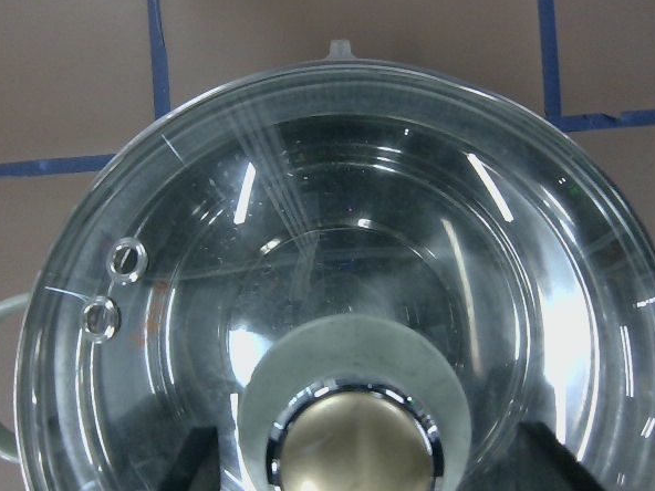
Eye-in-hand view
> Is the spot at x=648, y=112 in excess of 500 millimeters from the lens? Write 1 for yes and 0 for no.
0
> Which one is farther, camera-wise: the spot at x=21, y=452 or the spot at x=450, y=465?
The spot at x=21, y=452.
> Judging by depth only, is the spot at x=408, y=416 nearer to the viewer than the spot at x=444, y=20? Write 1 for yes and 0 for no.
1
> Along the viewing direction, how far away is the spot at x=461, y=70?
313 millimeters.
